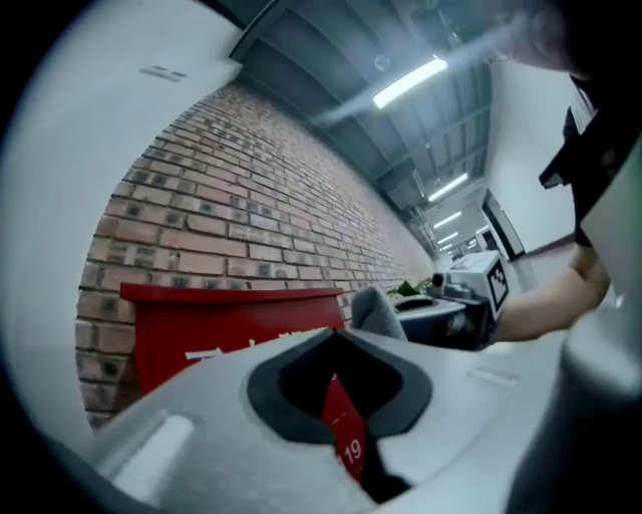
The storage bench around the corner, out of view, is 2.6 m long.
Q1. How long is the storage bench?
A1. 2.6 m long

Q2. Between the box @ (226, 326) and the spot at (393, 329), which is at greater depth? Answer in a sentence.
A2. Comparing the spot at (393, 329) and the box @ (226, 326), the more distant object is the box @ (226, 326).

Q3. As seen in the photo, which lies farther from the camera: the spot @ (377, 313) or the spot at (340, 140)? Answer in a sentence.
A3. Given the spot @ (377, 313) and the spot at (340, 140), the farther one from the lens is the spot at (340, 140).

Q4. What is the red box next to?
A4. The red box is next to a brick wall.

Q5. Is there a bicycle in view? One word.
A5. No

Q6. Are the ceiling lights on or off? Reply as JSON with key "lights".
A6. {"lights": "on"}

